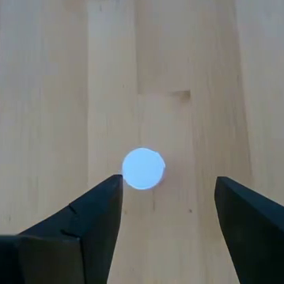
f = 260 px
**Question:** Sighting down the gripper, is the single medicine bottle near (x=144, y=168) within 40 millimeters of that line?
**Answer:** yes

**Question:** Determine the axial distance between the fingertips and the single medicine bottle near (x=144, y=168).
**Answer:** Close to 5.1 centimeters.

